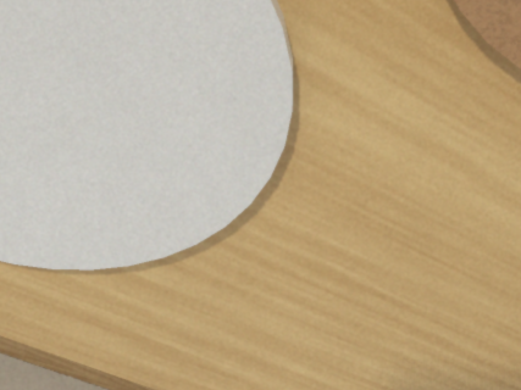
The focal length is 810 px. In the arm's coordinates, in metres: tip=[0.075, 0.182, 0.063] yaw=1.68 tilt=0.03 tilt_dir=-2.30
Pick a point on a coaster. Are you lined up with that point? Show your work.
Coaster: pixel (37, 87)
Spot straight below the gripper: (304, 165)
Offset right in the image ≈ -0.048 m
Offset up in the image ≈ 0.021 m
Image right, in the arm's axes = (cos(yaw), sin(yaw)) = (cos(1.68), sin(1.68)) = (-0.109, 0.994)
Image up, in the arm's axes = (-sin(yaw), cos(yaw)) = (-0.994, -0.109)
Move = offset right × image right + offset up × image up = -0.048 × (-0.109, 0.994) + 0.021 × (-0.994, -0.109) = (-0.016, -0.050) m
New position = tip + move = (0.075, 0.182) + (-0.016, -0.050) = (0.059, 0.132) m
Distance to move = √((-0.016)² + (-0.050)²) = 0.052 m
Lined up (within 0.02 m)? 0.052 ≥ 0.02, so no
